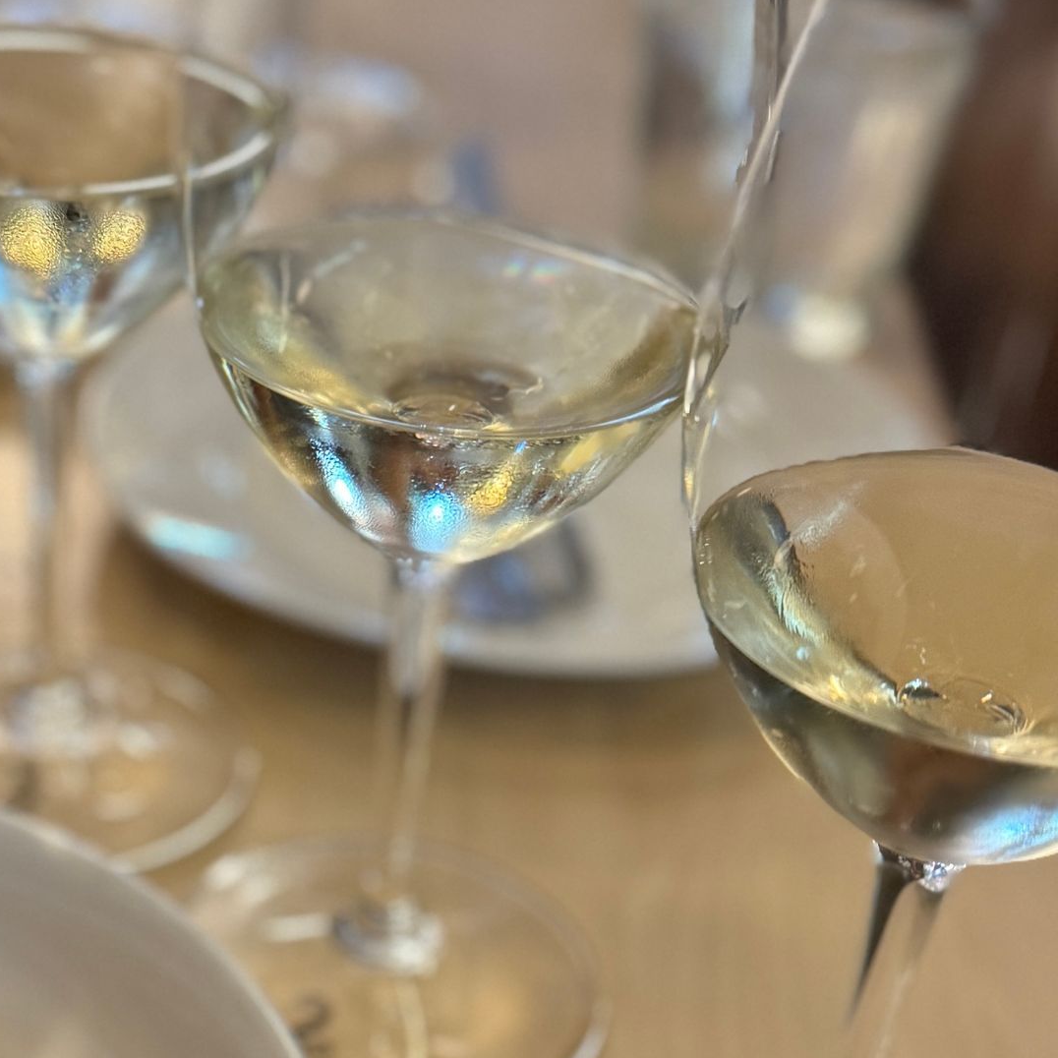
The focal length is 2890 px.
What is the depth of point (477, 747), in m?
0.50
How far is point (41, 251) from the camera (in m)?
0.41
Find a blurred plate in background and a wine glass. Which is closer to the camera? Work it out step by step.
Blurred plate in background: pixel (345, 579), depth ≈ 51.8 cm
Wine glass: pixel (465, 234), depth ≈ 41.5 cm
Compare the depths: 41.5 < 51.8
Answer: wine glass
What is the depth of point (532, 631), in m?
0.51
